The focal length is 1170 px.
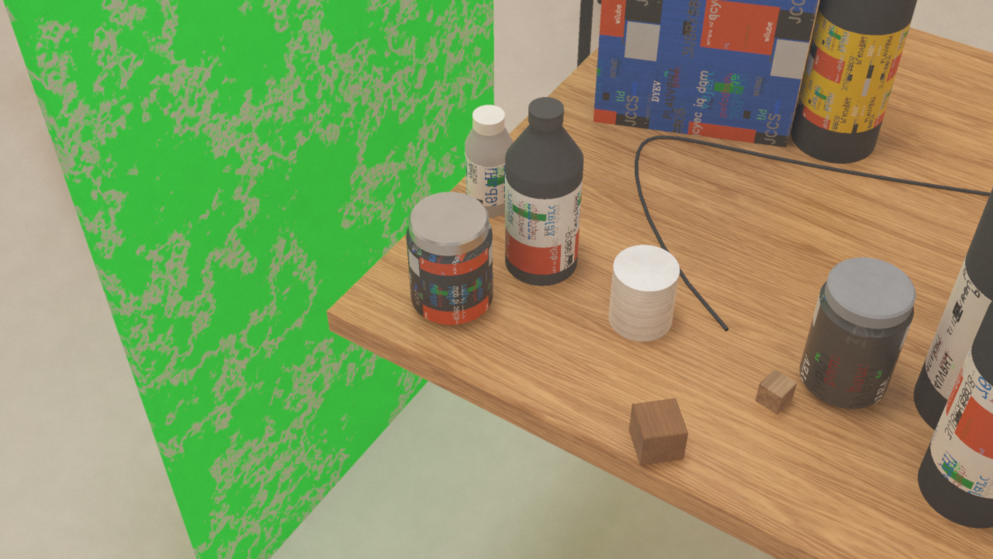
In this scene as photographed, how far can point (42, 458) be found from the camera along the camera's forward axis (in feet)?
6.424

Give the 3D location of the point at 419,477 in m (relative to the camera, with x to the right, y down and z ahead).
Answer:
(-0.128, 0.327, 1.929)

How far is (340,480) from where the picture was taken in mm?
1925

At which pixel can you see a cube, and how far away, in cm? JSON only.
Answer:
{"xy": [658, 432], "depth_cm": 91.5}

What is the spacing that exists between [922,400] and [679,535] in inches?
36.97

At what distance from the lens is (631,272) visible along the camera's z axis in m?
1.000

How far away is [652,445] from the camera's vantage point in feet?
3.011

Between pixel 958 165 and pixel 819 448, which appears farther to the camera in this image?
pixel 958 165

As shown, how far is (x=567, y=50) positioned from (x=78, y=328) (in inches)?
51.53

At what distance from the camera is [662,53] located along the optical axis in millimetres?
1174

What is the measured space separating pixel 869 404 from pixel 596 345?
23.4 cm

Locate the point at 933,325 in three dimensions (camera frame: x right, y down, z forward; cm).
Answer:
(39.1, 4.1, 104.2)

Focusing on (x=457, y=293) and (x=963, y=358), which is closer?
(x=963, y=358)

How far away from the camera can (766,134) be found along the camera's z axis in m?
1.215

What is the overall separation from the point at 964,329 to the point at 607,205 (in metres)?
0.384

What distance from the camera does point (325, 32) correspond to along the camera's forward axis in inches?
55.57

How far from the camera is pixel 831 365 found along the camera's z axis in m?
0.944
